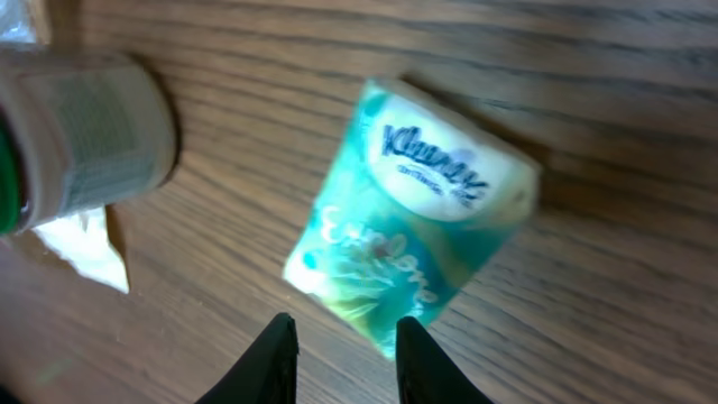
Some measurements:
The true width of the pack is 4.9 centimetres.
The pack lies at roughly 9.4 centimetres from the camera.
